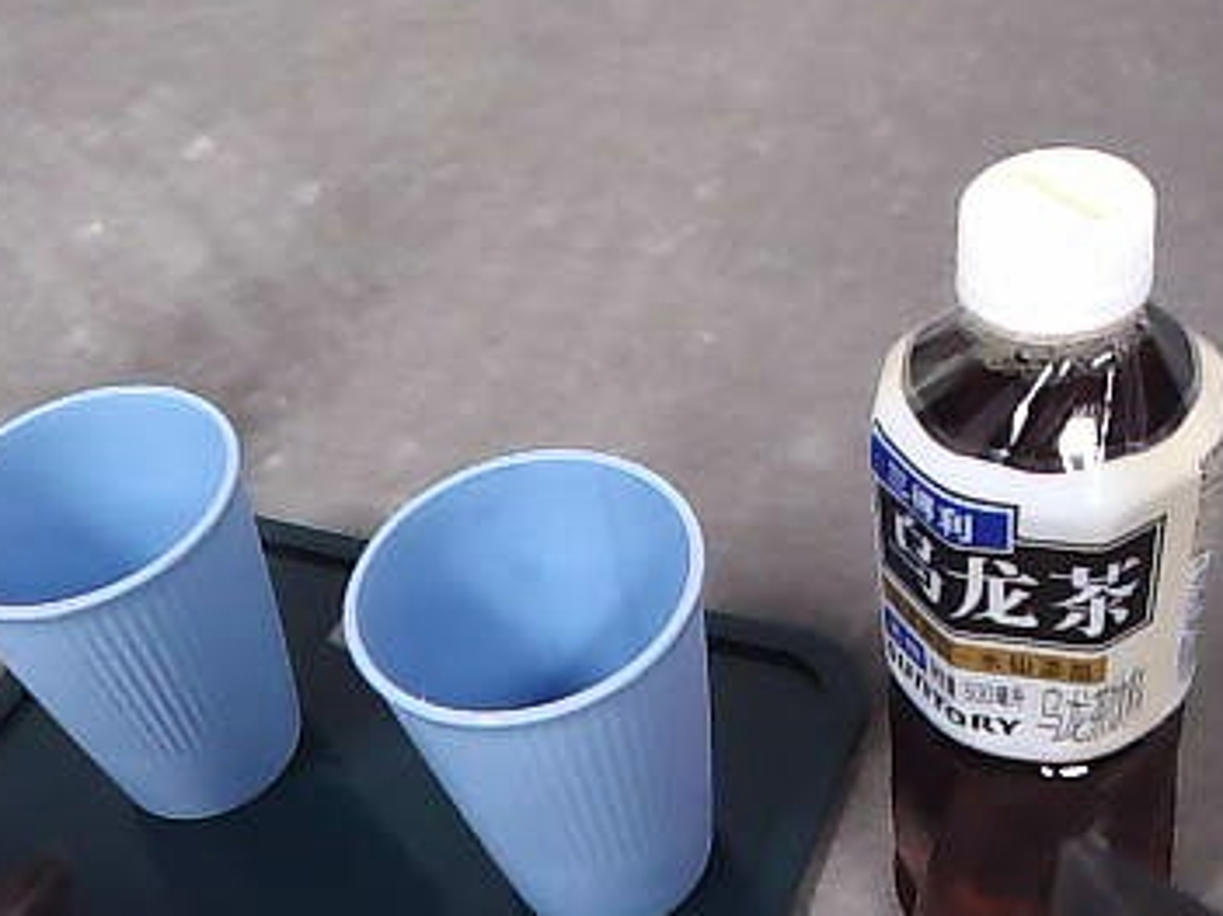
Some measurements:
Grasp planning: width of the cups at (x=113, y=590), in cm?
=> 7.3 centimetres.
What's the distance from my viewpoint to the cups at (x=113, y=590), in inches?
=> 14.7 inches.
